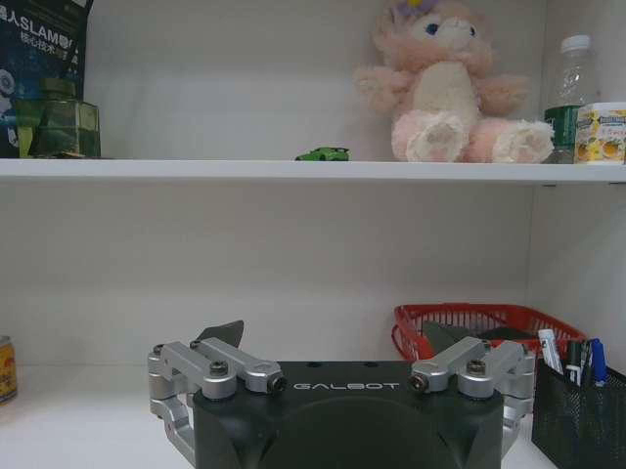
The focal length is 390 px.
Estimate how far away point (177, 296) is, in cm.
68.4
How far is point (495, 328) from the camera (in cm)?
68.7
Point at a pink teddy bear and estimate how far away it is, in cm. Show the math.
Location: (440, 93)
Opposite edges: (356, 81), (526, 81)
Size in pixels = 526 - 356 = 170 px
Actual size ≈ 24.6 cm
Depth = focal length · actual size / size in pixels = 390 · 24.6 / 170 = 56.4 cm
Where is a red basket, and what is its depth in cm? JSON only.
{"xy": [481, 318], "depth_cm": 69.1}
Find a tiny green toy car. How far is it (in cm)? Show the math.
Location: (325, 153)
Opposite edges: (306, 154), (348, 155)
Size in pixels = √((348 - 306)² + (155 - 154)²) = 42 px
Actual size ≈ 5.6 cm
Depth = focal length · actual size / size in pixels = 390 · 5.6 / 42 = 52.0 cm
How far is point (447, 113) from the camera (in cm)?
44.6
